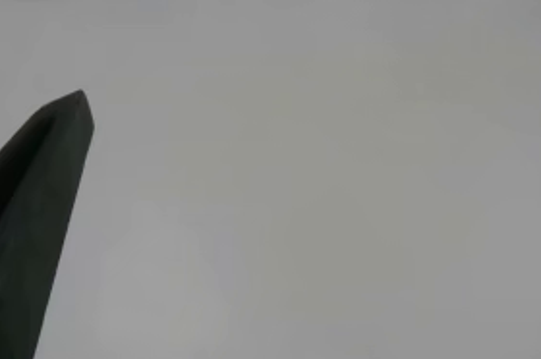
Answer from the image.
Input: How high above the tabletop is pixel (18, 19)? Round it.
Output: Its height is 0.00 meters.
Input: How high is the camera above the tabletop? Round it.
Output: The camera is at 0.22 meters.
